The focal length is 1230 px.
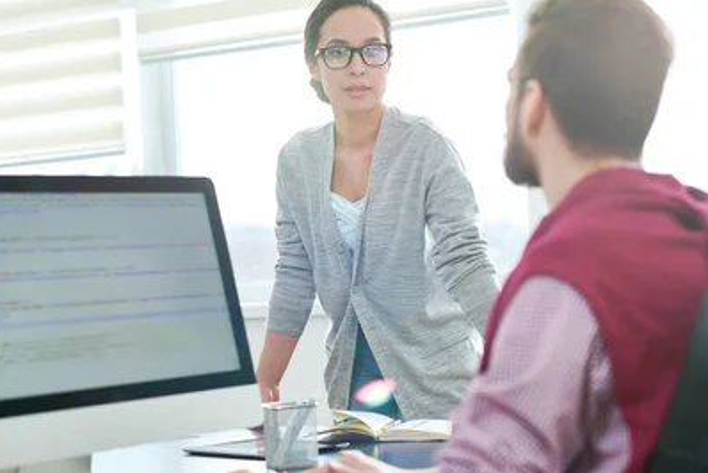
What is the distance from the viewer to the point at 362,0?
2.67m

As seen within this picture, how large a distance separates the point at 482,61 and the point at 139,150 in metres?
1.15

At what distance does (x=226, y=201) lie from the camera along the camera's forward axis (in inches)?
154

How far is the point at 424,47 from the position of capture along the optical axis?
3.65 m

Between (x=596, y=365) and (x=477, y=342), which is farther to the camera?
(x=477, y=342)

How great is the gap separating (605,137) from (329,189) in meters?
1.43

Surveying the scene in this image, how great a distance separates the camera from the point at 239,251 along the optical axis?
3.87m

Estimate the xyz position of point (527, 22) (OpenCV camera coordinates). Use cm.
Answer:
(18, -23, 131)

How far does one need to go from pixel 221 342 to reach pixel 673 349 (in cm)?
75

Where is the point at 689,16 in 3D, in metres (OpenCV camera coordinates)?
(0.90, -0.59, 3.34)

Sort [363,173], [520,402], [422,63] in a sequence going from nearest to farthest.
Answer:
[520,402] → [363,173] → [422,63]

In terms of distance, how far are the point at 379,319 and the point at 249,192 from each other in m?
1.44

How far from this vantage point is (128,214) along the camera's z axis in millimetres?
1625

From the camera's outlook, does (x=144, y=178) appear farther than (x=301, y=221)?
No

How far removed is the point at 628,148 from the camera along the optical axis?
49.7 inches

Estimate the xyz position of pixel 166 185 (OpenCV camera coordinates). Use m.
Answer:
(-0.26, -0.07, 1.68)

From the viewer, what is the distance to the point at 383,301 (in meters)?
2.53

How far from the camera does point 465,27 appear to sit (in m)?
3.59

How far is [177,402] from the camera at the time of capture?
1589 mm

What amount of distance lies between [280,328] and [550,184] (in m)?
1.46

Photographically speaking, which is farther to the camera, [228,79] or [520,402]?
[228,79]

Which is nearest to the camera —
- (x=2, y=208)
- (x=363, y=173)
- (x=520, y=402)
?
(x=520, y=402)

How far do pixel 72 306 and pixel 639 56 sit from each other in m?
0.74
